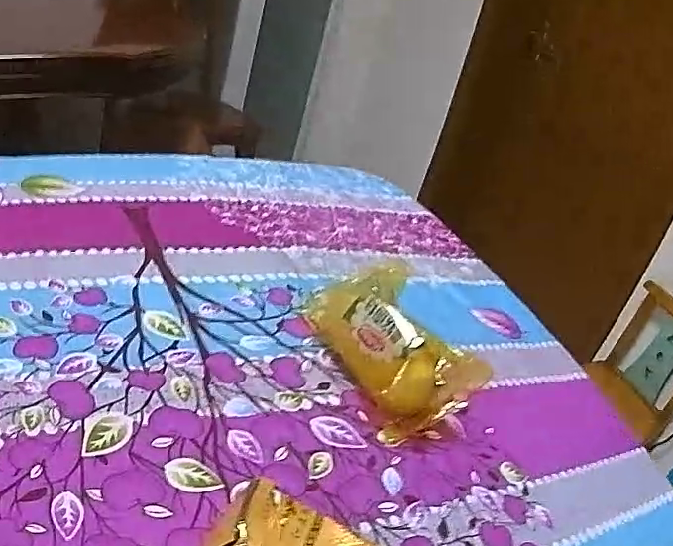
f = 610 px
What is the depth value of the small yellow chair at 661,359?
[A] 239 cm
[B] 141 cm
[C] 684 cm
[D] 404 cm
Answer: B
Which is the closer of the two, the brown door at 612,22 or the yellow snack wrapper at 393,354?
[A] the yellow snack wrapper
[B] the brown door
Answer: A
Camera distance of the point at 474,80?
[A] 198 cm
[B] 286 cm
Answer: A
Need depth of the point at 607,256 from the camera.
[A] 180 cm
[B] 88 cm
Answer: A
Which lies at the greater depth: the point at 513,115 or the point at 637,514?
[A] the point at 637,514
[B] the point at 513,115
Answer: B
The point at 210,275 or the point at 385,468, which one's closer?
[A] the point at 385,468
[B] the point at 210,275
Answer: A
distance from camera to the point at 69,317?
[A] 10 cm
[B] 57 cm
[C] 18 cm
[D] 32 cm
Answer: D
